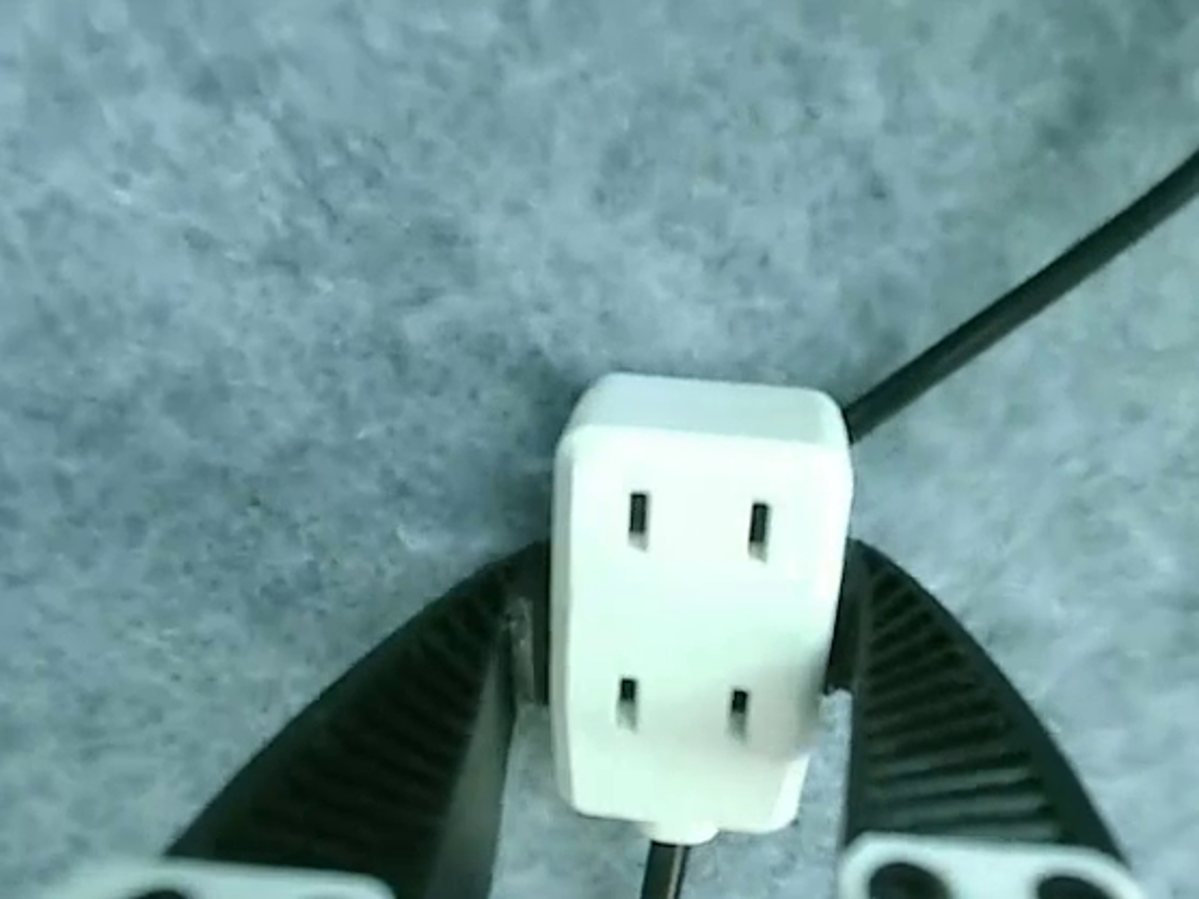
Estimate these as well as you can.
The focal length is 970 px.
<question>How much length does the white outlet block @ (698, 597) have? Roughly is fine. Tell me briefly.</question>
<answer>I make the white outlet block @ (698, 597) about 2 inches.</answer>
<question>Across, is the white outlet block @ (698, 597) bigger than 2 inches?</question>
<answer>No.</answer>
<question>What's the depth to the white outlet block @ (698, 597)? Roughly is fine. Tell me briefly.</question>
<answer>It's about 4 inches away.</answer>
